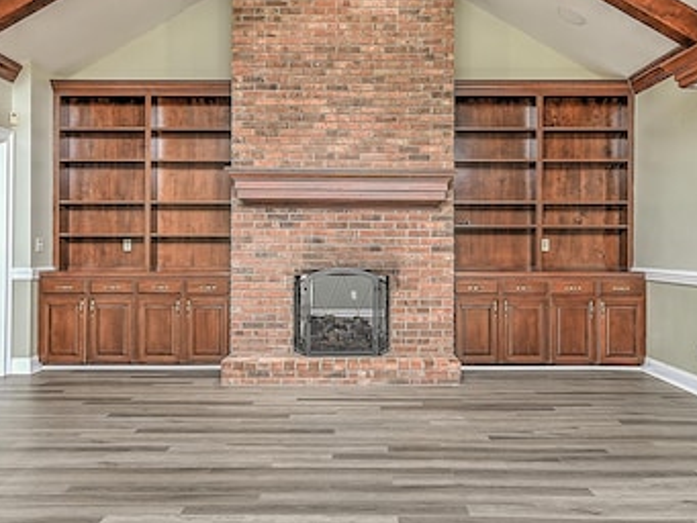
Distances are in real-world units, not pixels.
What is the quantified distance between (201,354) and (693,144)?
4.48 m

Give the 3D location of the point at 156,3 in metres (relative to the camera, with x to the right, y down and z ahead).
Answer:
(-1.65, -2.22, 6.90)

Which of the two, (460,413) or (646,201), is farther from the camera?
(646,201)

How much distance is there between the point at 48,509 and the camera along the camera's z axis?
3.34 metres

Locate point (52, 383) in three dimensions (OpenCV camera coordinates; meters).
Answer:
(-2.38, 0.97, 6.49)

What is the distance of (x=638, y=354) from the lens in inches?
281

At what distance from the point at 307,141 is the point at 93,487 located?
12.0 feet

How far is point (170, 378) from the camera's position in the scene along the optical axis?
6641 mm

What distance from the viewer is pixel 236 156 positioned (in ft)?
21.6

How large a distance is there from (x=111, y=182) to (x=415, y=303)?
10.3 feet

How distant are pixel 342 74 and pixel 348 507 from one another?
4.15 m

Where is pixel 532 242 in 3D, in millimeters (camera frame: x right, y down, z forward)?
(1731, -184, 7522)

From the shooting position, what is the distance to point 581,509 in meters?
3.32

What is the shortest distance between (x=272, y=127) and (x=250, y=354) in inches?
73.6

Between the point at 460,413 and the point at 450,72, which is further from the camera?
the point at 450,72

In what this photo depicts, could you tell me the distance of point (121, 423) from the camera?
4984 millimetres

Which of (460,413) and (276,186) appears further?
(276,186)

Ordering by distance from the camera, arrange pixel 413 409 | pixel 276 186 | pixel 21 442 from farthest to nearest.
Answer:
pixel 276 186 → pixel 413 409 → pixel 21 442

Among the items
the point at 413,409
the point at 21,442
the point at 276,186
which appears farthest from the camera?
the point at 276,186

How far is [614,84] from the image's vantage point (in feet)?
24.0

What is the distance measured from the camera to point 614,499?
136 inches

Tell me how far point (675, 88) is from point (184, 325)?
4612mm

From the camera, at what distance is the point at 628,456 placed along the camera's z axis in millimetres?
4194
